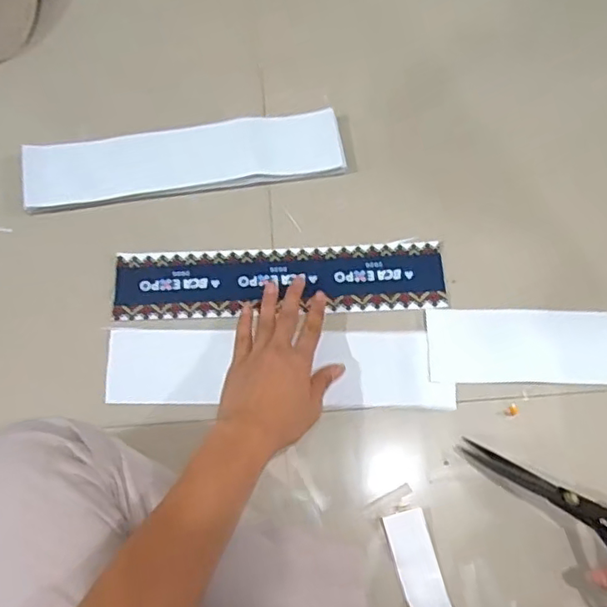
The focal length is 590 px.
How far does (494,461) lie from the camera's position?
0.554 meters

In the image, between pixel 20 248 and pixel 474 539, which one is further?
pixel 20 248

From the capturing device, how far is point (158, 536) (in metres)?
0.379

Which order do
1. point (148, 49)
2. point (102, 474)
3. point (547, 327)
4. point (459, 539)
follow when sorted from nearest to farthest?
point (102, 474) < point (459, 539) < point (547, 327) < point (148, 49)

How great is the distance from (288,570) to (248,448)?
4.45 inches

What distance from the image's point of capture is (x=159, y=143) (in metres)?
0.675

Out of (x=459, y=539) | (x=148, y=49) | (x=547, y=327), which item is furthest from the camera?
(x=148, y=49)

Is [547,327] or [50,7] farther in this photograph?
[50,7]

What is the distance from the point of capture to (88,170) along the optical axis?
25.97 inches

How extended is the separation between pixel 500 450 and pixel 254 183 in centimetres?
37.9

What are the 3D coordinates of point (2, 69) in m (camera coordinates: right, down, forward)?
(-0.357, -0.278, 0.713)

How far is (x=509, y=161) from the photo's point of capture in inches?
25.99

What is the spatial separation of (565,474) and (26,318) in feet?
1.805

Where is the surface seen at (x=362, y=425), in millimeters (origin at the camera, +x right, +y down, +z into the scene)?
(57, 119, 575)

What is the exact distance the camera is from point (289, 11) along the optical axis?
0.755m

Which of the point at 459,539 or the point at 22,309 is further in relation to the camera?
the point at 22,309

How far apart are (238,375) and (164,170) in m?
0.269

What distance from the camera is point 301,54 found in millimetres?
730

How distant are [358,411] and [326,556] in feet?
0.451

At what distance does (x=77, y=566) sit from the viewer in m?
0.400

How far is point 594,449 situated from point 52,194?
614 mm

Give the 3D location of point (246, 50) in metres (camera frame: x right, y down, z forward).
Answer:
(-0.070, -0.312, 0.737)

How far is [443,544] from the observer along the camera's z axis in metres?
0.536
